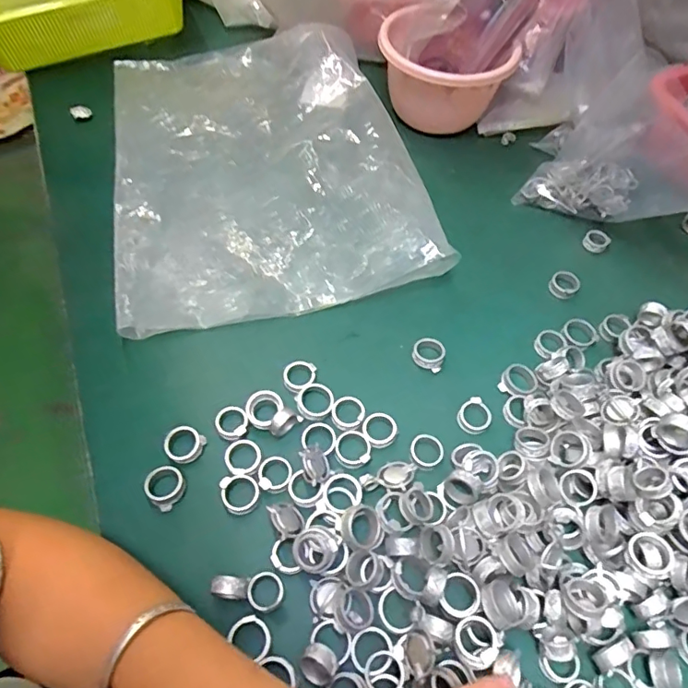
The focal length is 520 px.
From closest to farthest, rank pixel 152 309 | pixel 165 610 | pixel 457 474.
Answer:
1. pixel 165 610
2. pixel 457 474
3. pixel 152 309

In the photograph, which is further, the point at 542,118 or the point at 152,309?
the point at 542,118

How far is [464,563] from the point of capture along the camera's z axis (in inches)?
13.23

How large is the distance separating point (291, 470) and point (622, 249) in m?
0.390

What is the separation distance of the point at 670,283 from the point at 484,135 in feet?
0.824

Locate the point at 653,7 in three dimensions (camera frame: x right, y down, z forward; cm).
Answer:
(35.9, -39.0, 60.0)

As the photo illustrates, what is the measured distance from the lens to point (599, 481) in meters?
0.356

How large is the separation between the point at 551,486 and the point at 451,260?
7.79 inches

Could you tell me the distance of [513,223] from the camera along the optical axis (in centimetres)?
52.3

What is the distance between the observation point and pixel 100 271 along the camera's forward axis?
44.5 cm

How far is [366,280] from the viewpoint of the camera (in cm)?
45.7

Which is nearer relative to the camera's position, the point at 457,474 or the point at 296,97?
the point at 457,474

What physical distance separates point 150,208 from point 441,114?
31.1 centimetres

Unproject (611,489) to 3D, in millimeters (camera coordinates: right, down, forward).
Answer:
(178, 96, 343)

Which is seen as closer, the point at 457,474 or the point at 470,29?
the point at 457,474

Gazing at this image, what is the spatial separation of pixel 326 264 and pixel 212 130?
22.1 cm

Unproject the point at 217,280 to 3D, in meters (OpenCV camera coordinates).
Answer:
(-0.112, -0.056, 0.457)

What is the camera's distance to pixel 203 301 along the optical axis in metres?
0.443

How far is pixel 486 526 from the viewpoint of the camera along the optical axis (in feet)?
1.104

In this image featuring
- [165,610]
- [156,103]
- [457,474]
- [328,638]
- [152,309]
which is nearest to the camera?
[165,610]

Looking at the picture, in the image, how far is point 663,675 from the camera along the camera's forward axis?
30.7 centimetres

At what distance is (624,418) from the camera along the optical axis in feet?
1.268

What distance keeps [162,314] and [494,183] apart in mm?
369
